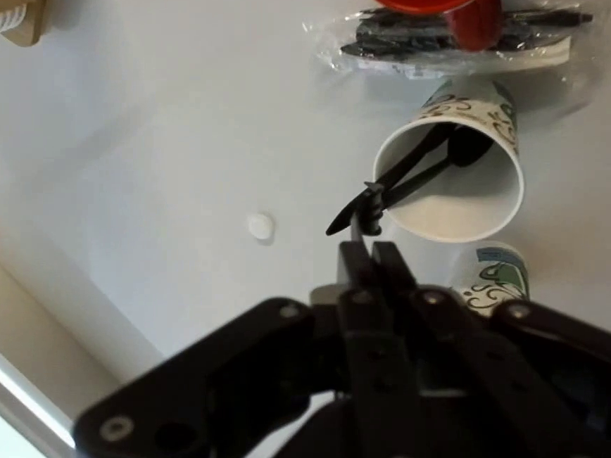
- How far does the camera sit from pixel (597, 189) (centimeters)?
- 40.3 centimeters
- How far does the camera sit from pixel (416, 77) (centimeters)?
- 38.5 centimeters
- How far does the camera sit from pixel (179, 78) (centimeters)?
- 48.9 centimeters
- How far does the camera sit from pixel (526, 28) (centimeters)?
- 33.5 centimeters
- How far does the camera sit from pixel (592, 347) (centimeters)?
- 11.1 centimeters
